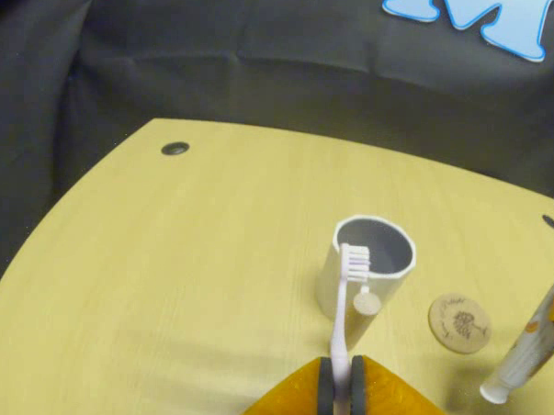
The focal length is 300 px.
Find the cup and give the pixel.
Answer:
[379, 266]

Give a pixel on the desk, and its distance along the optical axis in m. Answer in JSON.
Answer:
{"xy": [158, 289], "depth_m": 0.290}

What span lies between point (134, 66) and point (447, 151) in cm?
89.2

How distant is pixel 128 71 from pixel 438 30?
2.648ft

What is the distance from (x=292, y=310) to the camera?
27.7cm

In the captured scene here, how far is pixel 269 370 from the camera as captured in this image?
0.221 meters

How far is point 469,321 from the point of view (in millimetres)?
266

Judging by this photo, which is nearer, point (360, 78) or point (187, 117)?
point (360, 78)

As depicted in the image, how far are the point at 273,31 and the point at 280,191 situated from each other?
450mm

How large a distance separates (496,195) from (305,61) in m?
0.562

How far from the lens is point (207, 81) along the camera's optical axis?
679 millimetres

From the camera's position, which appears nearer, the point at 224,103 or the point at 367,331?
the point at 367,331

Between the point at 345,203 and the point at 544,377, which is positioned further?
the point at 345,203

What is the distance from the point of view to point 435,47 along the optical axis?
49.3 centimetres

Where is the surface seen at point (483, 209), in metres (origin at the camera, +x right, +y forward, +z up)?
(0.403, 0.477, 0.006)

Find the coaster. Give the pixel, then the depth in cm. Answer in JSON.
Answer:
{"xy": [459, 323], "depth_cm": 26.4}

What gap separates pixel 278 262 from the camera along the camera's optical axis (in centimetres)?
33.4

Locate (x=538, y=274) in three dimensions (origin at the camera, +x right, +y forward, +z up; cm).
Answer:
(43.1, 33.3, -11.5)

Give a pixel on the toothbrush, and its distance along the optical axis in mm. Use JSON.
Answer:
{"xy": [340, 342], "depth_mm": 134}

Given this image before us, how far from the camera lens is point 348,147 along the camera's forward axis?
627mm

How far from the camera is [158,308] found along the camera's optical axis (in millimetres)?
270
